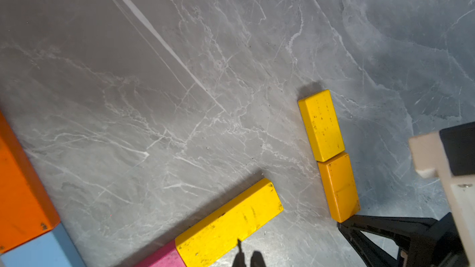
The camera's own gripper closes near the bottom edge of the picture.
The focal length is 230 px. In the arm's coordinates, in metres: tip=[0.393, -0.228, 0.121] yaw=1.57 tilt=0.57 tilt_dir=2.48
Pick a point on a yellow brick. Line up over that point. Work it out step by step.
Yellow brick: at (238, 219)
Where the gripper would land: (205, 197)
Gap right in the image ≈ 0.024 m
Gap up in the image ≈ -0.017 m
Image right, in the arm's axes = (cos(yaw), sin(yaw)) = (cos(1.57), sin(1.57)) = (0.001, 1.000)
Image up, in the arm's axes = (-sin(yaw), cos(yaw)) = (-1.000, 0.001)
Move = gap right × image right + gap up × image up = 0.024 × (0.001, 1.000) + (-0.017) × (-1.000, 0.001) = (0.017, 0.024) m
Target = tip + move = (0.393, -0.228) + (0.017, 0.024) = (0.410, -0.204) m
Length of the move = √(0.017² + 0.024²) = 0.029 m
Already lined up (within 0.02 m)? 0.029 ≥ 0.02, so no
